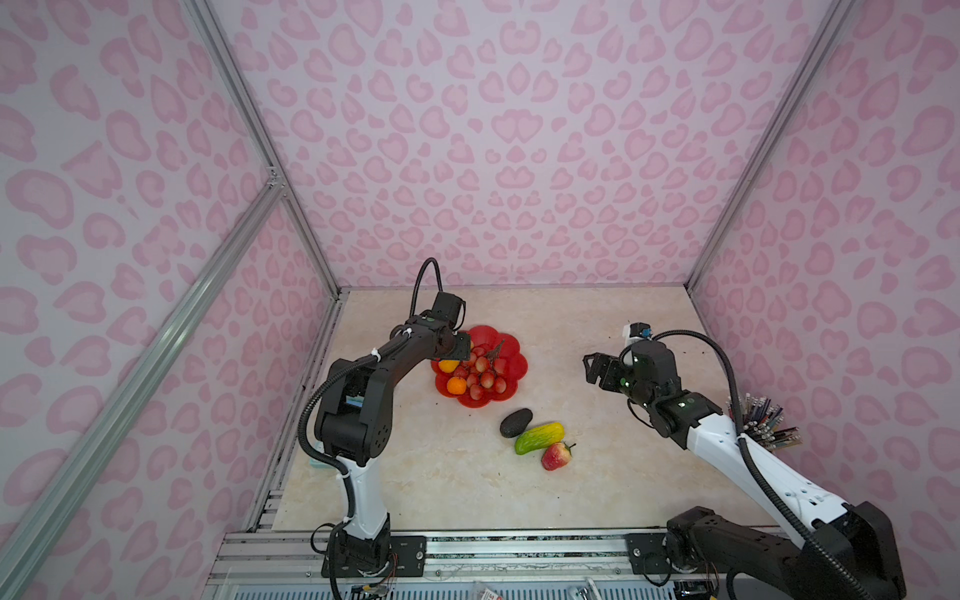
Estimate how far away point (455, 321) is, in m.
0.825
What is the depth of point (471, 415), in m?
0.946
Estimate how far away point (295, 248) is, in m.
1.064
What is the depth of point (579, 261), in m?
1.199
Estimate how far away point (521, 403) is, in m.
0.978
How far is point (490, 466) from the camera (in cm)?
86.8
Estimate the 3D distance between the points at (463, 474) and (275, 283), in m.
0.678
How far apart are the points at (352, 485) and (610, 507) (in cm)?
54.8
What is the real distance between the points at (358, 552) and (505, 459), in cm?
35.5
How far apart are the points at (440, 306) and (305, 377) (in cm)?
55.0
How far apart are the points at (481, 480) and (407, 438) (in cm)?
20.6
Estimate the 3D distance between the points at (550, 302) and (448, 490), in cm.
63.7
